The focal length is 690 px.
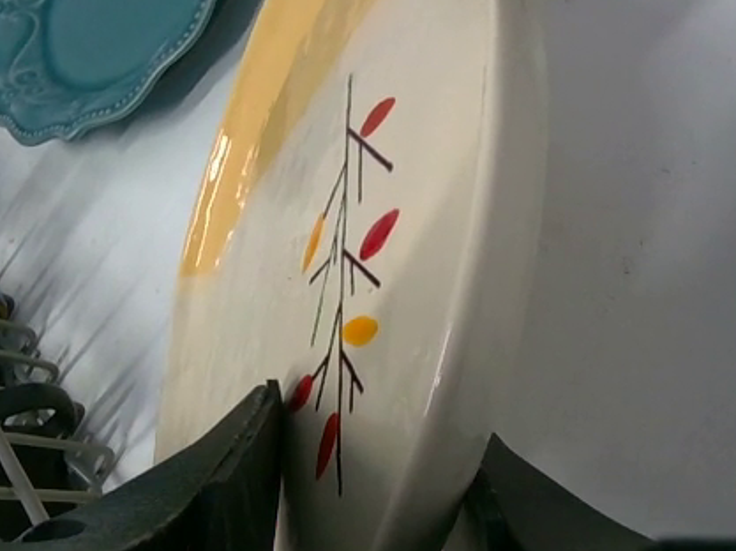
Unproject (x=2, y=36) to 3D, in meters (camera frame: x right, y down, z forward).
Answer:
(-0.198, -0.129, 0.390)

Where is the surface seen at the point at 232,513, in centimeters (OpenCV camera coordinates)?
(-1.8, 3.2, 9.2)

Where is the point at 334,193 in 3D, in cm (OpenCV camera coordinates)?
(-0.7, -1.7, 15.1)

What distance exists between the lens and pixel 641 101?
20.0 cm

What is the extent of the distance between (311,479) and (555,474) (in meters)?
0.09

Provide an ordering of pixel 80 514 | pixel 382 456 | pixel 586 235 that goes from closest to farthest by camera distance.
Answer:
pixel 80 514 < pixel 382 456 < pixel 586 235

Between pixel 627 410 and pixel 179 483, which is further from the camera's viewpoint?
pixel 627 410

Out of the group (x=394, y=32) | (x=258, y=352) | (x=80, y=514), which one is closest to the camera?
(x=80, y=514)

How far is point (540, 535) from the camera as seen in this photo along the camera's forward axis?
7.2 cm

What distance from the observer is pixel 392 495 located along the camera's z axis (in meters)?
0.10

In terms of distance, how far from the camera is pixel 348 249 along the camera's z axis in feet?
0.45

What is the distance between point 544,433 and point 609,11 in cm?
13.1

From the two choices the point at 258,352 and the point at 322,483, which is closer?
the point at 322,483

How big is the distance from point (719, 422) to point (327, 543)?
4.18 inches

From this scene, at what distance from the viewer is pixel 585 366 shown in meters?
0.19

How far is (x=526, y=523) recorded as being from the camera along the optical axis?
3.01 inches

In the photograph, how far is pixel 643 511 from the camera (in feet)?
0.55

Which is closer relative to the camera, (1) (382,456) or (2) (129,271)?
(1) (382,456)

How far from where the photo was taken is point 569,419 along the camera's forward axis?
18.4cm

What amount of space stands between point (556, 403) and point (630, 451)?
0.02m

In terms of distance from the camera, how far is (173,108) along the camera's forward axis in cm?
32.1

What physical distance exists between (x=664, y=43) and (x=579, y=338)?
90 millimetres

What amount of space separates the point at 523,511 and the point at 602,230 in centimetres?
13.0
